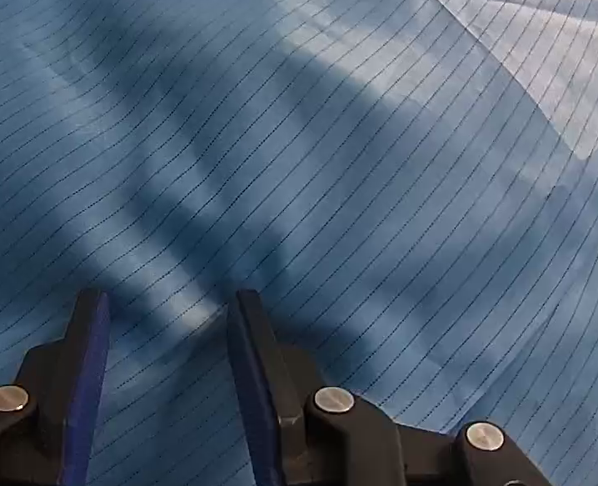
Operator: From this vantage point, how far off is the spot at pixel (547, 153)?
Robot: It's roughly 144 mm from the lens.
Operator: What's the distance from my viewpoint to the spot at pixel (495, 168)?
Robot: Maybe 141 mm.
Operator: With the spot at pixel (56, 134) as zero, what's the depth of the spot at pixel (481, 45)?
Robot: My estimate is 25 mm.
Operator: How far does the camera sit from the spot at pixel (282, 118)?
Robot: About 135 mm.
Operator: the spot at pixel (448, 450) or the spot at pixel (520, 268) nearer to camera
Robot: That's the spot at pixel (448, 450).
Operator: Calculate the distance from the spot at pixel (481, 45) to the spot at pixel (56, 134).
Robot: The distance is about 139 mm.
